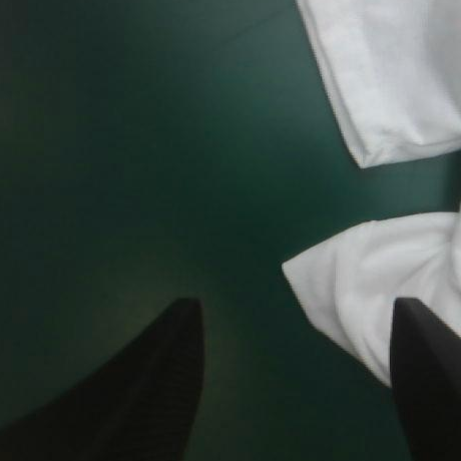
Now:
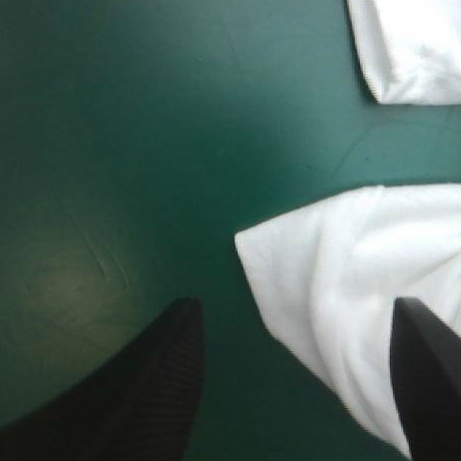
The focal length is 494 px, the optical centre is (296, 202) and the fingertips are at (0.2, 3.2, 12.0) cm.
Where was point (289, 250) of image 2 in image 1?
[318, 270]
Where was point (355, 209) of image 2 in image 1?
[357, 239]
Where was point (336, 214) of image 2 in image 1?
[345, 243]
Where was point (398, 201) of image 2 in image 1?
[385, 230]
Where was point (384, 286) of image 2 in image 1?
[383, 287]
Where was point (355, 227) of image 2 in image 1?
[359, 251]
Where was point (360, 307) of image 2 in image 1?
[369, 303]
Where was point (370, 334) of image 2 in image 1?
[379, 319]
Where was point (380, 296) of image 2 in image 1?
[382, 294]
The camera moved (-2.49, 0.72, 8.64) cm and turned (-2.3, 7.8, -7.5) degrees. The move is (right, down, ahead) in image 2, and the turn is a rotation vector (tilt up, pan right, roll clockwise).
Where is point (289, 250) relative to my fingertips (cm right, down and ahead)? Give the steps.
Match in image 1: (318, 270)
Lens distortion: small
With the camera's turn undone = (318, 270) rotated by (2.3, -7.8, 7.5) degrees = (243, 248)
Parallax in x = 243 - 289 = -46 px
Pixels from centre = 243 - 296 = -53 px
Depth = (focal length * move right - pixels from centre * move ahead) / parallax = (494 * (-2.49) - (-53) * 8.64) / (-46) = (-1230.06 - (-457.92)) / (-46) = -772.14 / (-46) = 16.8 cm
Right of the camera = (x - centre x) * depth / focal length = (289 - 296) * 16.8 / 494 = -0.2 cm
Down from the camera = (y - centre y) * depth / focal length = (250 - 202) * 16.8 / 494 = 1.6 cm
Offset = (right, down, depth) - fingertips = (-0.2, 1.6, 16.8) - (0.2, 3.2, 12.0) = (-0.4, -1.6, 4.8) cm
Would the fingertips close on that exact spot? no
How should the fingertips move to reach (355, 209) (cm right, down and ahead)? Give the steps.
Match in image 1: (357, 239)
Lens distortion: small
With the camera's turn undone = (357, 239) rotated by (2.3, -7.8, 7.5) degrees = (286, 222)
Parallax in x = 286 - 355 = -69 px
Pixels from centre = 286 - 296 = -10 px
Depth = (focal length * move right - pixels from centre * move ahead) / parallax = (494 * (-2.49) - (-10) * 8.64) / (-69) = (-1230.06 - (-86.4)) / (-69) = -1143.66 / (-69) = 16.6 cm
Right of the camera = (x - centre x) * depth / focal length = (355 - 296) * 16.6 / 494 = 2.0 cm
Down from the camera = (y - centre y) * depth / focal length = (209 - 202) * 16.6 / 494 = 0.2 cm
Offset = (right, down, depth) - fingertips = (2.0, 0.2, 16.6) - (0.2, 3.2, 12.0) = (1.8, -3.0, 4.6) cm
Would the fingertips close on that exact spot? no
